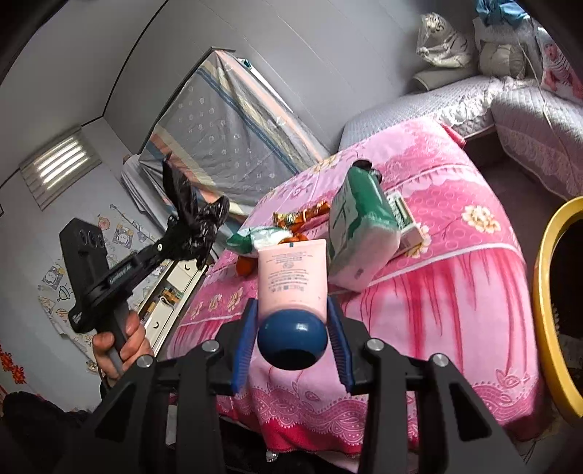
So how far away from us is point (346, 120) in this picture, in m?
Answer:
1.699 m
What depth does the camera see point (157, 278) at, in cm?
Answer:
215.6 cm
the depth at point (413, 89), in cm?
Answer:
131.7 cm
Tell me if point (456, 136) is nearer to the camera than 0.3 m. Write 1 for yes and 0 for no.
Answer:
0
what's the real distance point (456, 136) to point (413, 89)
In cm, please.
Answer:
136.4 cm
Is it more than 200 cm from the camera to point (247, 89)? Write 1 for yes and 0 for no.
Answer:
0
